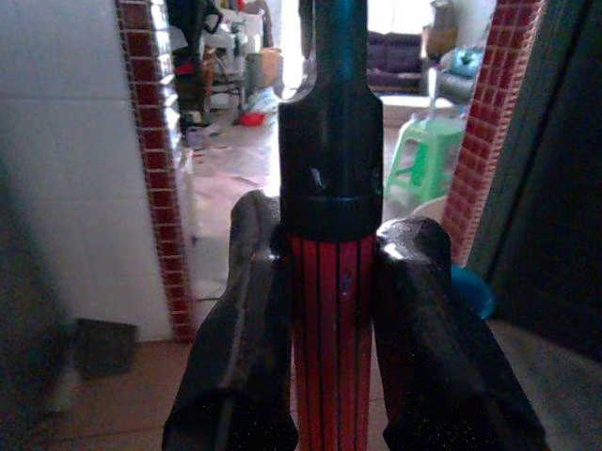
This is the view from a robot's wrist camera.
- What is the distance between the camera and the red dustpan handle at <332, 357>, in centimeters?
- 9.3 cm
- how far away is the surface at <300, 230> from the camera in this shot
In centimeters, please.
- 8.1 cm
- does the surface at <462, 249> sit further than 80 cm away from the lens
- yes
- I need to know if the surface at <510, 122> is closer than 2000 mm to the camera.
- yes
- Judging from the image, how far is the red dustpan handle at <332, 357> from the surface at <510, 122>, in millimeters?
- 1084 mm
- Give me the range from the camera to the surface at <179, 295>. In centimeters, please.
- 103.8 cm
